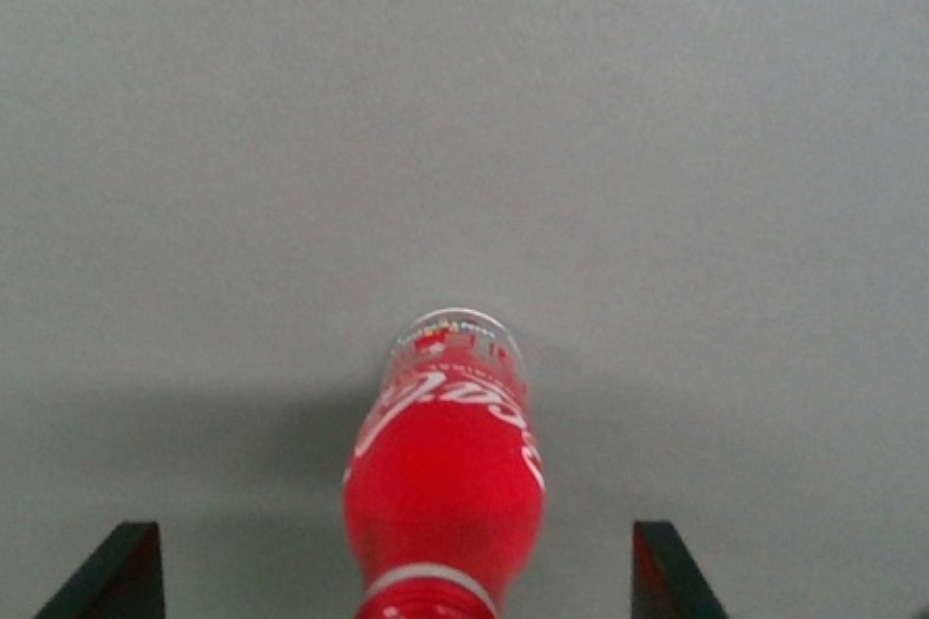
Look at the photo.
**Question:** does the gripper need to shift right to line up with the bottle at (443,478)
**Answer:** Yes

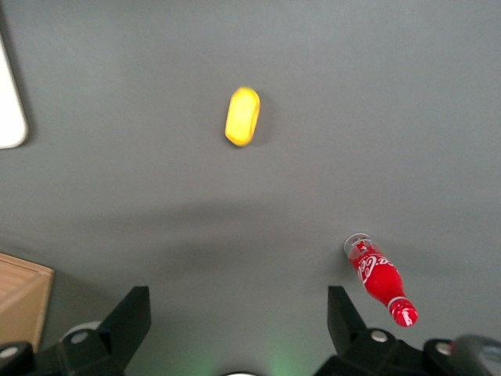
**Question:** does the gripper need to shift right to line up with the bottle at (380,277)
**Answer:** Yes

